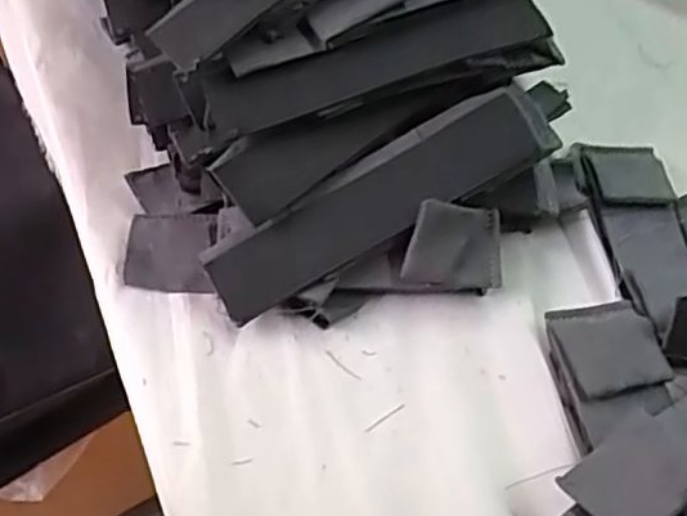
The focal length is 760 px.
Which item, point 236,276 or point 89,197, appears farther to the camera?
point 89,197

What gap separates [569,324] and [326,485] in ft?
0.48

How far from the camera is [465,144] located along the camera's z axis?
400 millimetres

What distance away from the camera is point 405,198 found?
392 mm

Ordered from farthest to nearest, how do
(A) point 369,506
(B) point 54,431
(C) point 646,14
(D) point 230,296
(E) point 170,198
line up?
1. (B) point 54,431
2. (C) point 646,14
3. (E) point 170,198
4. (D) point 230,296
5. (A) point 369,506

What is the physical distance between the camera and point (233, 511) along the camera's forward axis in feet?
1.08

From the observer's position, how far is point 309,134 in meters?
0.40

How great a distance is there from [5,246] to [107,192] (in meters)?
0.42

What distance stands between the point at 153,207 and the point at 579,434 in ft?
0.83

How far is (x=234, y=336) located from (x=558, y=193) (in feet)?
0.66

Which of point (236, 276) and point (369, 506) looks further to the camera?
point (236, 276)

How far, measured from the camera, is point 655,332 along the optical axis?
37.2cm

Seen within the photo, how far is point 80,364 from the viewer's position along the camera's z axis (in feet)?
2.57

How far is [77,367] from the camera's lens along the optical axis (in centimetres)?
78.1

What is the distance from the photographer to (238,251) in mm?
391

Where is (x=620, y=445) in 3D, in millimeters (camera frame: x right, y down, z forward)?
(117, 79, 317)

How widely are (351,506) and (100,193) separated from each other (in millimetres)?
232

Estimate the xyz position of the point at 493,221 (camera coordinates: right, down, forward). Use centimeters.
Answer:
(8.1, -1.9, 41.0)

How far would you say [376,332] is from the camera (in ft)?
1.29

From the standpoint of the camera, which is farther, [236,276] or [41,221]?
[41,221]

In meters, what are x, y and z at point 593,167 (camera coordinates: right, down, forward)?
(0.152, -0.055, 0.462)

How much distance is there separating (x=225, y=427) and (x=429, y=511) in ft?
0.33

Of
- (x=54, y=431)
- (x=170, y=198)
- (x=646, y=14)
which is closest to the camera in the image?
(x=170, y=198)
